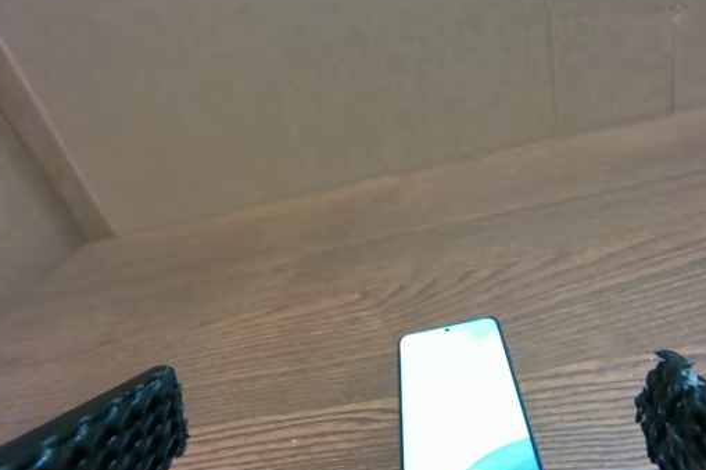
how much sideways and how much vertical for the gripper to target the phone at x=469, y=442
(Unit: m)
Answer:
Move 0.039 meters right and 0.144 meters down.
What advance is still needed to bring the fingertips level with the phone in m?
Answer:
Estimated 0.102 meters.
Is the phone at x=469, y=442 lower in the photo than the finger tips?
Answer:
Yes.
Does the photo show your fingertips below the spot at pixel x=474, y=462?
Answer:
No.
